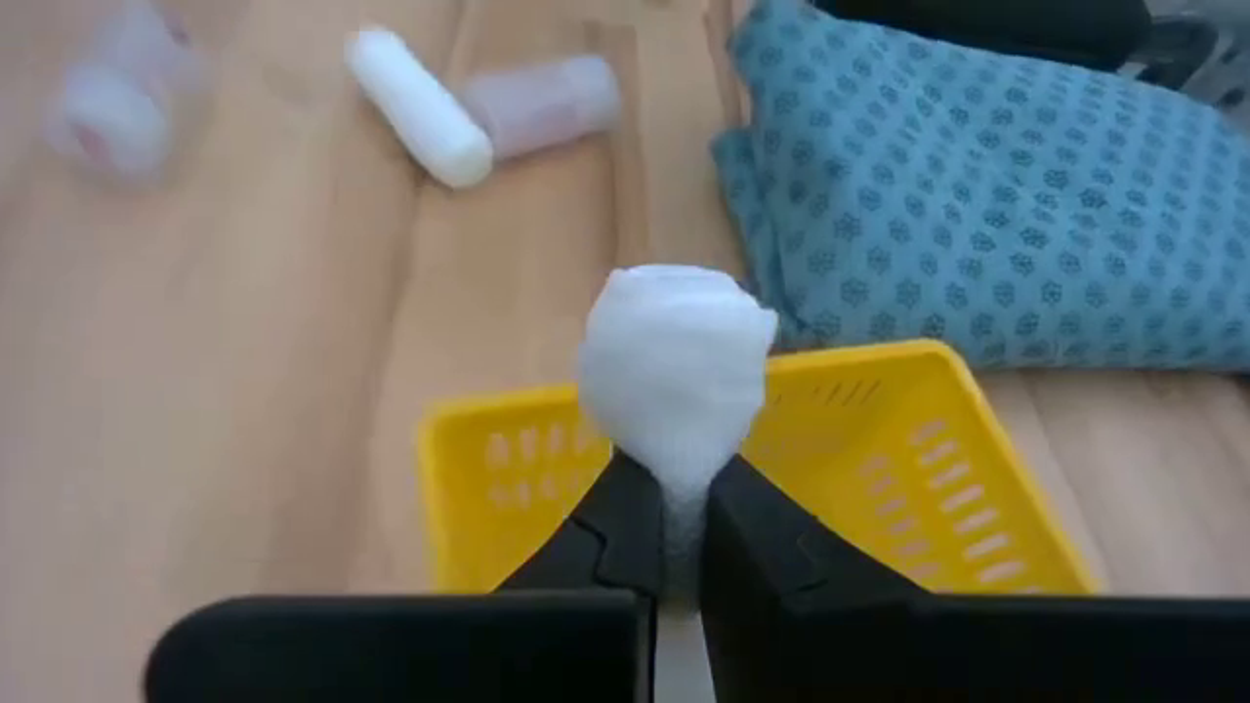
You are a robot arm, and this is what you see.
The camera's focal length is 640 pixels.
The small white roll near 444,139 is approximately twenty-five millimetres in width.
